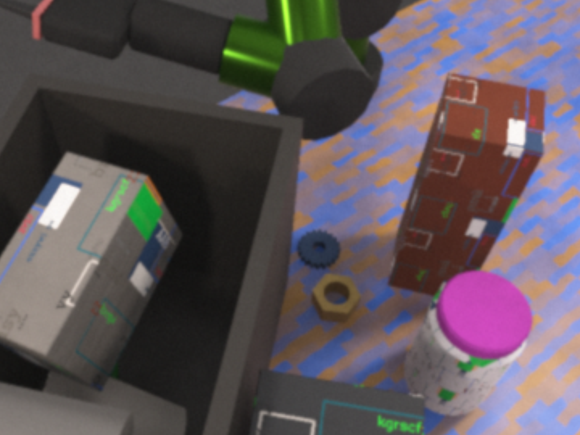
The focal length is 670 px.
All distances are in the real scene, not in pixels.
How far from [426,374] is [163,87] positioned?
1.567m

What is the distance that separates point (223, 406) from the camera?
0.342 m

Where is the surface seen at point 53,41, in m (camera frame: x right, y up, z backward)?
(-0.183, 0.137, -0.515)

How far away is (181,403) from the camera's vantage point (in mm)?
562

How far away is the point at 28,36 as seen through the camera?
2043 millimetres

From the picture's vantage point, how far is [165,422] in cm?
46.5

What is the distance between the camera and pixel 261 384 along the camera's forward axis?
401 mm

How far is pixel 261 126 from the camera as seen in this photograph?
0.459 meters

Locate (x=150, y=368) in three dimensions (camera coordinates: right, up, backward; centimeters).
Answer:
(-12.2, -13.1, -57.9)

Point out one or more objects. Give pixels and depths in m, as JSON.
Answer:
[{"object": "jar", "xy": [468, 342], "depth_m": 0.473}, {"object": "gear", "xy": [314, 256], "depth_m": 0.648}, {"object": "box", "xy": [468, 179], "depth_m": 0.501}]

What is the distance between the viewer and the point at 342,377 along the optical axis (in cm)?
58.7

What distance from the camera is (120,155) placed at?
51.4 centimetres
